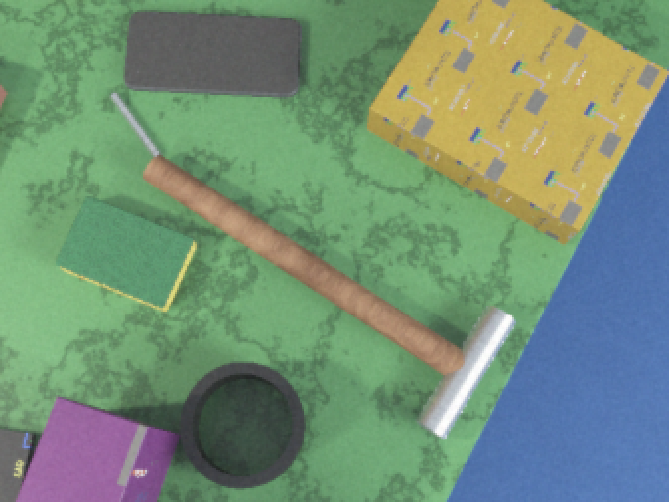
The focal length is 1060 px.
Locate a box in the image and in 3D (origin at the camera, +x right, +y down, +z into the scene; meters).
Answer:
[517, 102], at (0.148, -0.121, 0.857)

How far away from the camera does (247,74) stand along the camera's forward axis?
91.0cm

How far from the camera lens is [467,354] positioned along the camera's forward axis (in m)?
0.848

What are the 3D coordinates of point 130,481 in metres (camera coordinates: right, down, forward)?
(-0.131, 0.148, 0.694)

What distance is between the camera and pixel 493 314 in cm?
85.5

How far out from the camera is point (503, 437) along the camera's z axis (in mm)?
1460

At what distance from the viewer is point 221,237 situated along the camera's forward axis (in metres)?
0.890

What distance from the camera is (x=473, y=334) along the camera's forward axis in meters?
0.856

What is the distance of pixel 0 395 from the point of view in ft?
2.826

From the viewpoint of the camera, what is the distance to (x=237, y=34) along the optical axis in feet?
3.008
